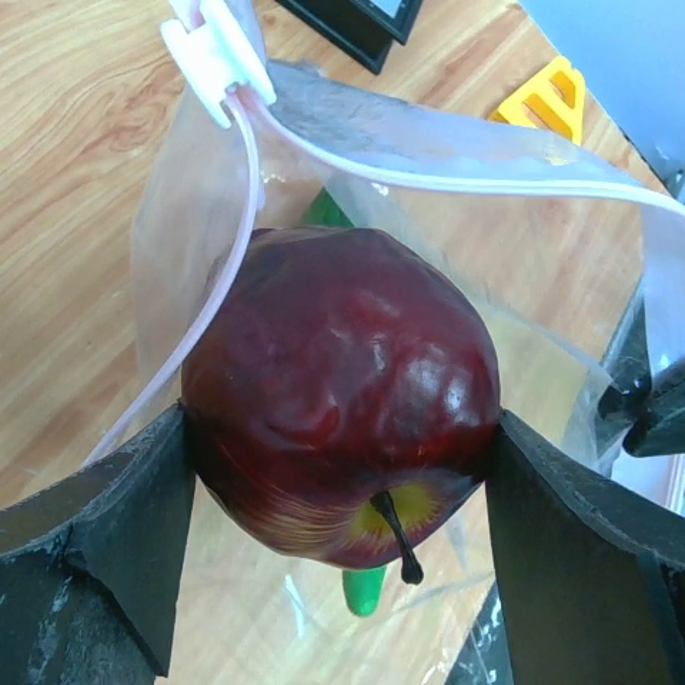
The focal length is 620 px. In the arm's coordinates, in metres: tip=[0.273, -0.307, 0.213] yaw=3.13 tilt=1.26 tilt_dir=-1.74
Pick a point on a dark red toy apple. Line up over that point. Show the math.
Dark red toy apple: pixel (341, 374)
Going straight down, the gripper lands at: (345, 420)
Offset right in the picture ≈ -0.019 m
Offset up in the picture ≈ 0.000 m
Picture right, in the arm's axes = (cos(yaw), sin(yaw)) = (cos(3.13), sin(3.13)) = (-1.000, 0.012)
Picture up, in the arm's axes = (-sin(yaw), cos(yaw)) = (-0.012, -1.000)
Move = offset right × picture right + offset up × picture up = -0.019 × (-1.000, 0.012) + 0.000 × (-0.012, -1.000) = (0.019, 0.000) m
New position = tip + move = (0.273, -0.307) + (0.019, 0.000) = (0.292, -0.307) m
Distance to move = √(0.019² + 0.000²) = 0.019 m
Lined up before moving (within 0.02 m)? 0.019 < 0.02, so yes
